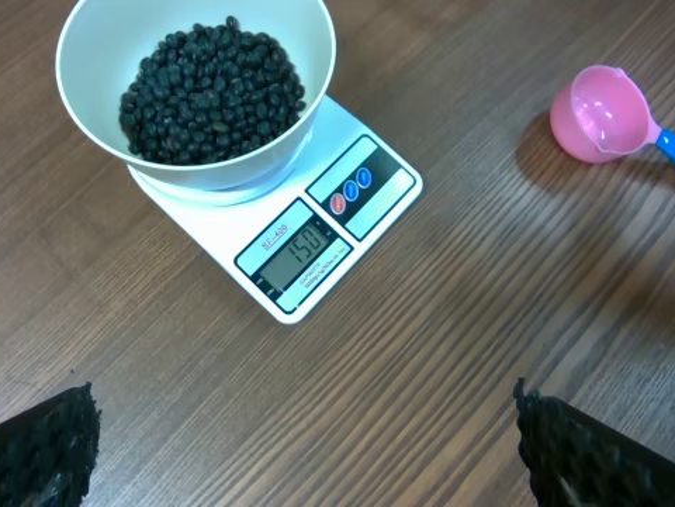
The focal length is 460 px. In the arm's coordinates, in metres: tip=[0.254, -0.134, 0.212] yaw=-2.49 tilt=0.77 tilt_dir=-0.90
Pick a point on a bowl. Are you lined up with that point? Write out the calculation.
Bowl: pixel (113, 33)
Going straight down, the gripper lands at: (321, 407)
Offset right in the picture ≈ -0.143 m
Offset up in the picture ≈ 0.236 m
Picture right, in the arm's axes = (cos(yaw), sin(yaw)) = (cos(-2.49), sin(-2.49)) = (-0.795, -0.606)
Picture up, in the arm's axes = (-sin(yaw), cos(yaw)) = (0.606, -0.795)
Move = offset right * picture right + offset up * picture up = -0.143 * (-0.795, -0.606) + 0.236 * (0.606, -0.795) = (0.257, -0.101) m
Target = tip + move = (0.254, -0.134) + (0.257, -0.101) = (0.511, -0.235) m
Distance to move = sqrt(0.257^2 + (-0.101)^2) = 0.276 m
Lined up (within 0.02 m)? 0.276 >= 0.02, so no
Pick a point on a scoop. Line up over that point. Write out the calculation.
Scoop: pixel (603, 124)
Going straight down, the gripper lands at: (321, 407)
Offset right in the picture ≈ 0.220 m
Offset up in the picture ≈ 0.212 m
Picture right, in the arm's axes = (cos(yaw), sin(yaw)) = (cos(-2.49), sin(-2.49)) = (-0.795, -0.606)
Picture up, in the arm's axes = (-sin(yaw), cos(yaw)) = (0.606, -0.795)
Move = offset right * picture right + offset up * picture up = 0.220 * (-0.795, -0.606) + 0.212 * (0.606, -0.795) = (-0.046, -0.302) m
Target = tip + move = (0.254, -0.134) + (-0.046, -0.302) = (0.208, -0.436) m
Distance to move = sqrt((-0.046)^2 + (-0.302)^2) = 0.305 m
Lined up to begin with (within 0.02 m)? 0.305 >= 0.02, so no
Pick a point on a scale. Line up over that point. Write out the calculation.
Scale: pixel (287, 227)
Going straight down, the gripper lands at: (321, 407)
Offset right in the picture ≈ -0.026 m
Offset up in the picture ≈ 0.121 m
Picture right, in the arm's axes = (cos(yaw), sin(yaw)) = (cos(-2.49), sin(-2.49)) = (-0.795, -0.606)
Picture up, in the arm's axes = (-sin(yaw), cos(yaw)) = (0.606, -0.795)
Move = offset right * picture right + offset up * picture up = -0.026 * (-0.795, -0.606) + 0.121 * (0.606, -0.795) = (0.094, -0.080) m
Target = tip + move = (0.254, -0.134) + (0.094, -0.080) = (0.348, -0.214) m
Distance to move = sqrt(0.094^2 + (-0.080)^2) = 0.123 m
Lined up to begin with (within 0.02 m)? 0.123 >= 0.02, so no
